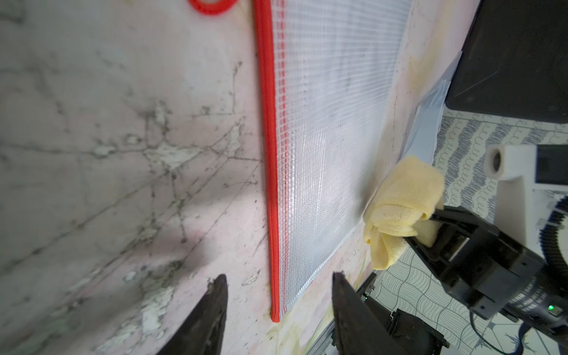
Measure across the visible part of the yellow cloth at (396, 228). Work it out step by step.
Real span ~ 12.4 cm
Edges: (373, 268), (432, 167)
Apparent span = sqrt((432 - 373)**2 + (268 - 167)**2) = 117 px
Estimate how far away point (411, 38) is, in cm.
18.9
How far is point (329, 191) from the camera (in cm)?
16.6
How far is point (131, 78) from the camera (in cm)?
5.8
